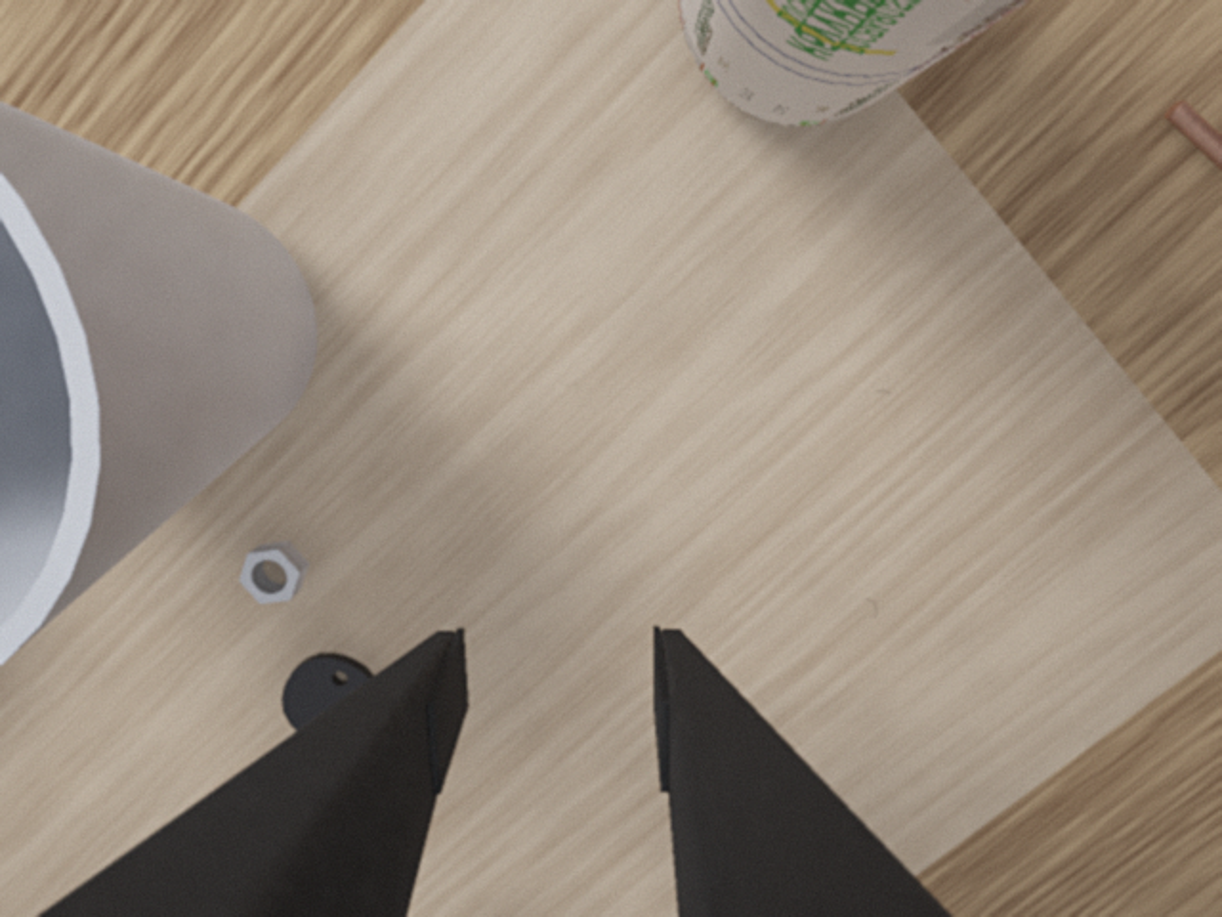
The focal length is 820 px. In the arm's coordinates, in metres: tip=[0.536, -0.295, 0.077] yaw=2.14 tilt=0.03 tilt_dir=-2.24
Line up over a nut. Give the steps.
Nut: at (268, 587)
Going straight down, the gripper lands at: (578, 545)
Error right in the image ≈ -0.076 m
Error up in the image ≈ -0.009 m
Image right, in the arm's axes = (cos(yaw), sin(yaw)) = (cos(2.14), sin(2.14)) = (-0.539, 0.842)
Image up, in the arm's axes = (-sin(yaw), cos(yaw)) = (-0.842, -0.539)
Move = error right * image right + error up * image up = -0.076 * (-0.539, 0.842) + (-0.009) * (-0.842, -0.539) = (0.049, -0.059) m
Goal = tip + move = (0.536, -0.295) + (0.049, -0.059) = (0.585, -0.354) m
Distance to move = sqrt(0.049^2 + (-0.059)^2) = 0.077 m
Lined up before the move (within 0.02 m)? 0.077 >= 0.02, so no
